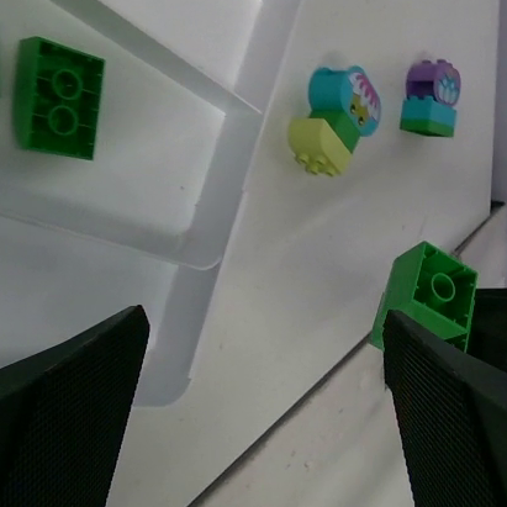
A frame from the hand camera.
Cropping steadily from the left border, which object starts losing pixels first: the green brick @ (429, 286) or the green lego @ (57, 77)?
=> The green lego.
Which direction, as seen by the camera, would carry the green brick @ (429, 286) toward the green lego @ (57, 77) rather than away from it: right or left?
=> Left.
